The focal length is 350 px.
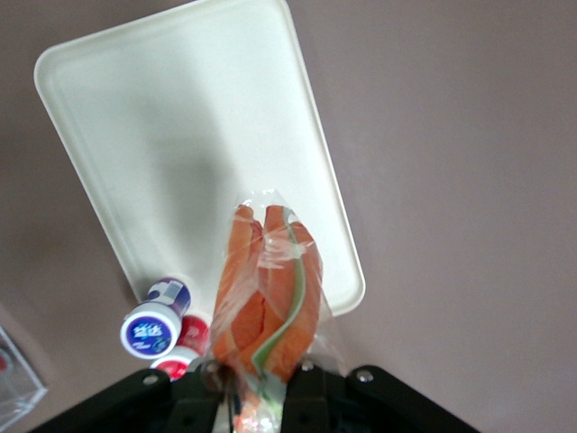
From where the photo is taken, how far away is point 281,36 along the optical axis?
0.36 m

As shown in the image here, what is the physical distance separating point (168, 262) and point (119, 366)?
16.2cm

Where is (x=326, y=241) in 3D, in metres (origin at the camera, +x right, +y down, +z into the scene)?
(0.042, 0.030, 0.423)

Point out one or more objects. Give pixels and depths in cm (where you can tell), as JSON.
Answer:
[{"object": "blue-lidded jar", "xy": [154, 320], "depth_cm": 34.4}, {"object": "red-lidded jar", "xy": [186, 336], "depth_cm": 39.7}, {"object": "tray", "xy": [161, 117], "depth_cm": 37.4}, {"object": "clear-wrapped wedge", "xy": [267, 290]}]

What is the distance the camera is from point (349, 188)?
0.41 m

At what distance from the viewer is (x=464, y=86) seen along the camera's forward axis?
0.39 m

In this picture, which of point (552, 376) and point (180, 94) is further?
point (552, 376)

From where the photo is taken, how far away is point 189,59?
14.26 inches

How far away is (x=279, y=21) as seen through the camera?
0.36m

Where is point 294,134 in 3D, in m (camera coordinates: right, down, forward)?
(0.002, -0.092, 0.390)

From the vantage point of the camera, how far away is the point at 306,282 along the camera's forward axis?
0.472 feet

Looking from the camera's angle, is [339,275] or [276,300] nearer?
[276,300]

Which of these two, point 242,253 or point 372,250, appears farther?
point 372,250

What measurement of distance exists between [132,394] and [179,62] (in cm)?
34.8

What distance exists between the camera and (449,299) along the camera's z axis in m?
0.46

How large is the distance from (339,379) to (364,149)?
329 mm

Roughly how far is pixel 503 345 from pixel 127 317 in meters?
0.49

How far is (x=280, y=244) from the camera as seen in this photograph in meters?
0.16
